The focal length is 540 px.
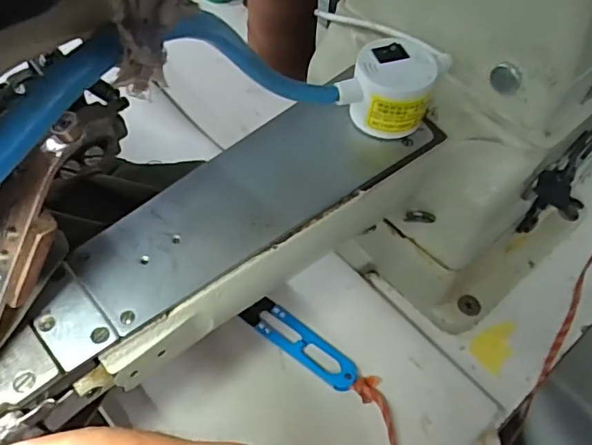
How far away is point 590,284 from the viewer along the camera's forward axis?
1.280 feet

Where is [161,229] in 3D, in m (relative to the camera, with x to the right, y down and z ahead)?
(-0.055, 0.003, 0.224)

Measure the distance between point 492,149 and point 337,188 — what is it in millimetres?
80

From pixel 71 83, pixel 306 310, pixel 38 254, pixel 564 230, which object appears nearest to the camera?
pixel 71 83

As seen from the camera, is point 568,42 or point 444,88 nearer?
point 568,42

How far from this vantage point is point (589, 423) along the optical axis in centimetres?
55.2

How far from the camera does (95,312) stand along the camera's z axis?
20.3 cm

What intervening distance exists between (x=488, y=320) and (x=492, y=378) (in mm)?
39

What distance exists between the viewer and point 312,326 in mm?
348

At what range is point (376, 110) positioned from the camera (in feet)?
0.796

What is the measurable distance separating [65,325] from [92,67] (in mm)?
117

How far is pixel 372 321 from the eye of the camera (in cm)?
34.7

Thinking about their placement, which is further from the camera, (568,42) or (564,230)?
(564,230)

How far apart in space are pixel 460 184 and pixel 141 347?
6.69 inches

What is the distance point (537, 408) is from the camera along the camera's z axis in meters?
0.608

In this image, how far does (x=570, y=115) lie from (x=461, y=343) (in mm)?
170

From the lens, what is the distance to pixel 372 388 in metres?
0.319

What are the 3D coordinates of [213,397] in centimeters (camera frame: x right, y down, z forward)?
(-4.9, 10.3, 32.0)

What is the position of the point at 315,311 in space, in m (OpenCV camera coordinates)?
(0.013, 0.057, 0.352)

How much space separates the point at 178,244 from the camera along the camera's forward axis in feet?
0.724

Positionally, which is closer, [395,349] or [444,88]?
[444,88]

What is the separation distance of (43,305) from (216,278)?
64 millimetres

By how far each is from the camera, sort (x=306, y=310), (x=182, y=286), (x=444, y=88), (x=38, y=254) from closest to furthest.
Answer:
1. (x=38, y=254)
2. (x=182, y=286)
3. (x=444, y=88)
4. (x=306, y=310)
